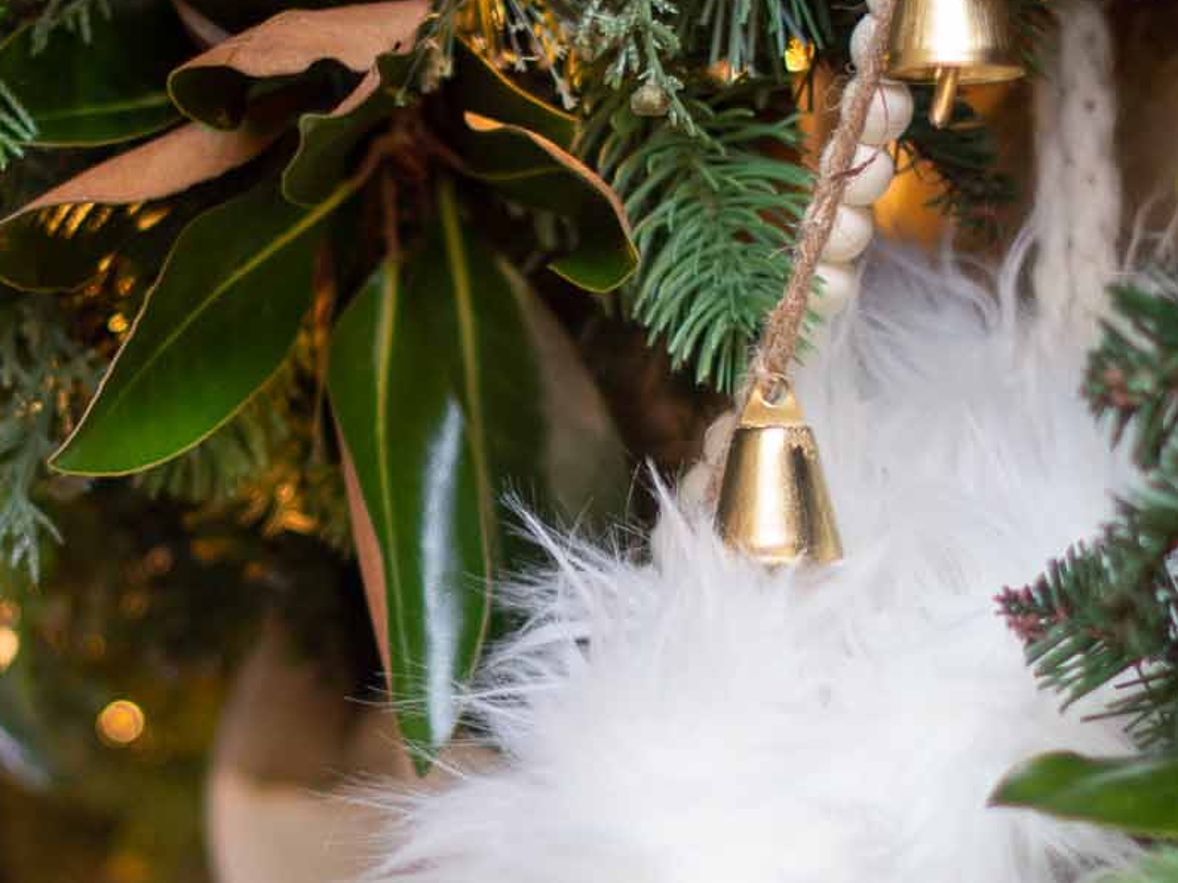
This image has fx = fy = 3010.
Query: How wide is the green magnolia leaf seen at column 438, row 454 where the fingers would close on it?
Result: approximately 3.6cm
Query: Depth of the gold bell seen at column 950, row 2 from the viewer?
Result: approximately 48.5cm
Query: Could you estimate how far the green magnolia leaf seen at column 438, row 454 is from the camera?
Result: approximately 54.4cm
